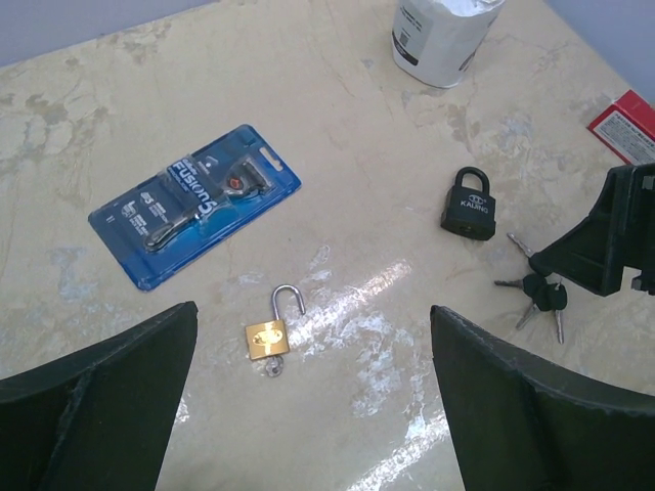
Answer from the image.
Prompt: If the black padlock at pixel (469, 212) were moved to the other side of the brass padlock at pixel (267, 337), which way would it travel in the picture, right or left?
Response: left

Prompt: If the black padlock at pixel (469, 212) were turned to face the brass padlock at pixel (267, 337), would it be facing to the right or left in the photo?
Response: left

